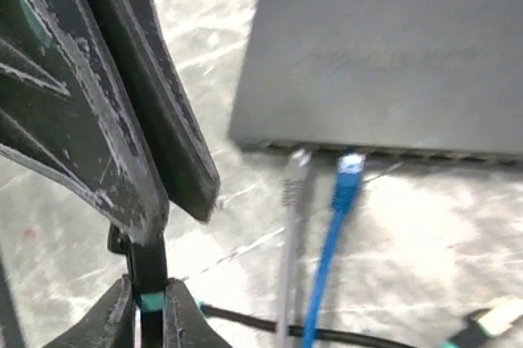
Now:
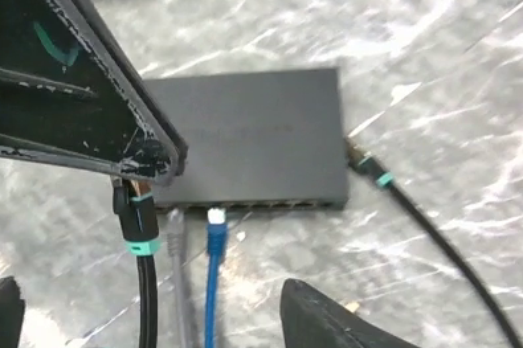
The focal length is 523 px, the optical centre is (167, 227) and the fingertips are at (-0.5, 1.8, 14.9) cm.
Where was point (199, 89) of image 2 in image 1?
[356, 0]
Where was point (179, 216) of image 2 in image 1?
[303, 158]
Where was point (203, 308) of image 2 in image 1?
[314, 274]
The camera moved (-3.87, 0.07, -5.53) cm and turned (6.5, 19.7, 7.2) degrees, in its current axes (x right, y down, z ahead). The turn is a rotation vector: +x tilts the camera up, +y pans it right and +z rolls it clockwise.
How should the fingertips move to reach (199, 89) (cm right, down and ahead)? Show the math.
Match in image 1: (356, 0)
Lens distortion: small
Corrected for the turn = (356, 0) rotated by (-6.5, -19.7, -7.2) degrees = (142, 68)
Disparity in x = 142 - 199 = -57 px
Pixels from centre = 142 - 167 = -25 px
Depth = (focal length * move right - pixels from centre * move ahead) / disparity = (523 * (-3.87) - (-25) * (-5.53)) / (-57) = (-2024.01 - 138.25) / (-57) = -2162.26 / (-57) = 37.9 cm
Right of the camera = (x - centre x) * depth / focal length = (199 - 167) * 37.9 / 523 = 2.3 cm
Down from the camera = (y - centre y) * depth / focal length = (89 - 227) * 37.9 / 523 = -10.0 cm
From the fingertips = (right, down, depth) - fingertips = (2.3, -10.0, 37.9) - (-0.5, 1.8, 14.9) = (2.8, -11.8, 23.0) cm
Between the fingers? no
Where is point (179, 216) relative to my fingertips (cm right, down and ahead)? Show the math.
Match in image 1: (303, 158)
Lens distortion: small
Corrected for the turn = (303, 158) rotated by (-6.5, -19.7, -7.2) degrees = (114, 214)
Disparity in x = 114 - 179 = -65 px
Pixels from centre = 114 - 167 = -53 px
Depth = (focal length * move right - pixels from centre * move ahead) / disparity = (523 * (-3.87) - (-53) * (-5.53)) / (-65) = (-2024.01 - 293.09) / (-65) = -2317.1 / (-65) = 35.6 cm
Right of the camera = (x - centre x) * depth / focal length = (179 - 167) * 35.6 / 523 = 0.8 cm
Down from the camera = (y - centre y) * depth / focal length = (216 - 227) * 35.6 / 523 = -0.7 cm
From the fingertips = (right, down, depth) - fingertips = (0.8, -0.7, 35.6) - (-0.5, 1.8, 14.9) = (1.3, -2.5, 20.7) cm
Between the fingers? no
